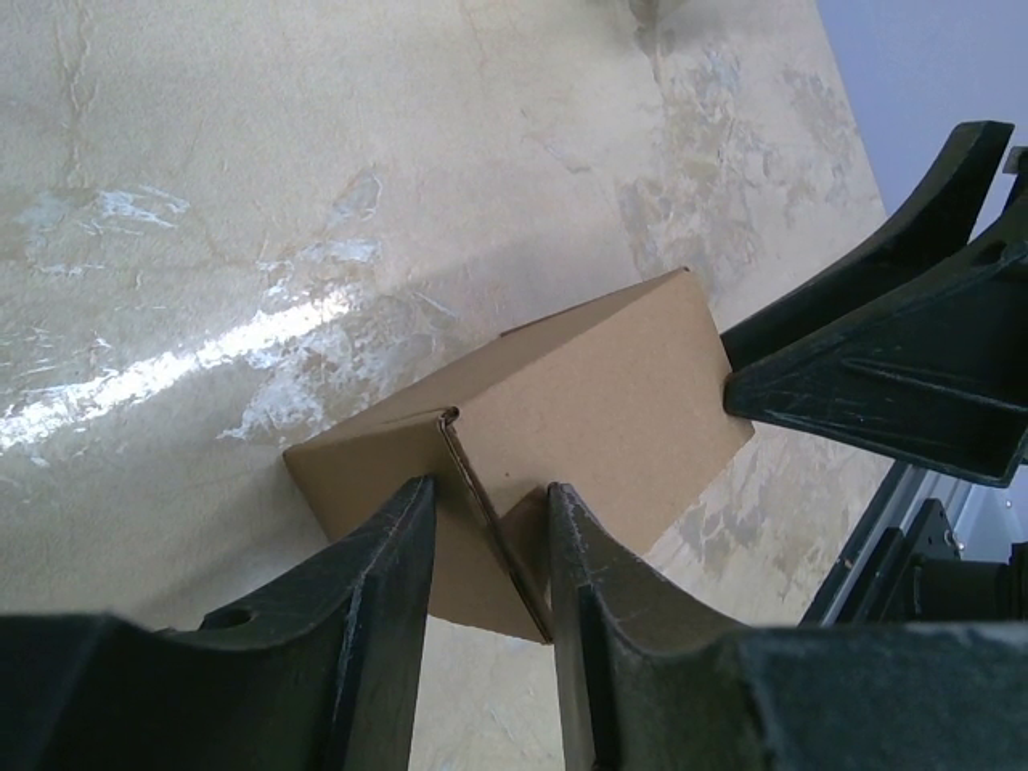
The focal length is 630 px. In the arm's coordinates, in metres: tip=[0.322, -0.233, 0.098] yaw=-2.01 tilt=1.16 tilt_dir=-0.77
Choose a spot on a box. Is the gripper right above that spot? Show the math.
Box: at (595, 397)
Spot straight below the gripper: (489, 494)
Error right in the image ≈ 0.027 m
Error up in the image ≈ 0.025 m
Image right, in the arm's axes = (cos(yaw), sin(yaw)) = (cos(-2.01), sin(-2.01)) = (-0.425, -0.905)
Image up, in the arm's axes = (-sin(yaw), cos(yaw)) = (0.905, -0.425)
Move = error right · image right + error up · image up = 0.027 · (-0.425, -0.905) + 0.025 · (0.905, -0.425) = (0.011, -0.035) m
Goal = tip + move = (0.322, -0.233) + (0.011, -0.035) = (0.333, -0.268) m
Length of the move = √(0.011² + (-0.035)²) = 0.037 m
Lined up (within 0.02 m)? 0.037 ≥ 0.02, so no
